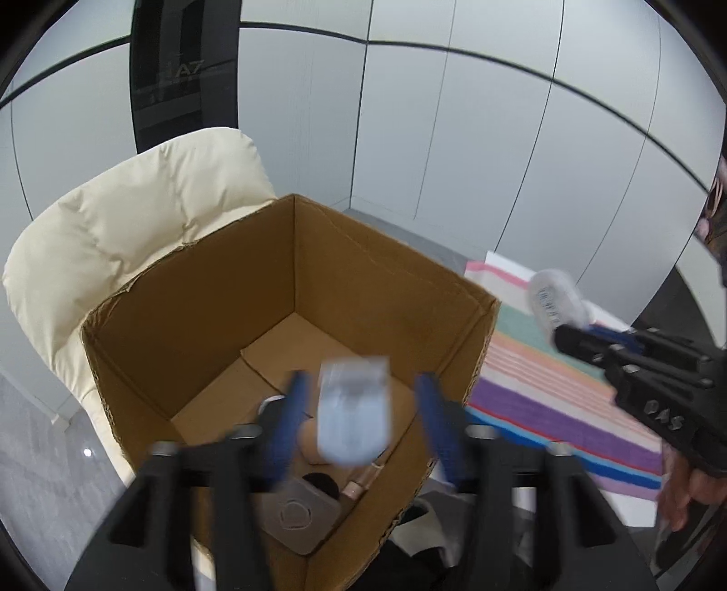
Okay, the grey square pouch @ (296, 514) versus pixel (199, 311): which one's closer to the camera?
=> grey square pouch @ (296, 514)
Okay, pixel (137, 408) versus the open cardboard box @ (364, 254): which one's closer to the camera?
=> pixel (137, 408)
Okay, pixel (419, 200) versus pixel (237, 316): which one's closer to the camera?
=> pixel (237, 316)
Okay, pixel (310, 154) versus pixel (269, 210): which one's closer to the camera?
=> pixel (269, 210)
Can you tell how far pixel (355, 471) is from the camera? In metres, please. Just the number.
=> 0.300
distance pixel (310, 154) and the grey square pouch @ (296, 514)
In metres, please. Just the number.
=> 1.308
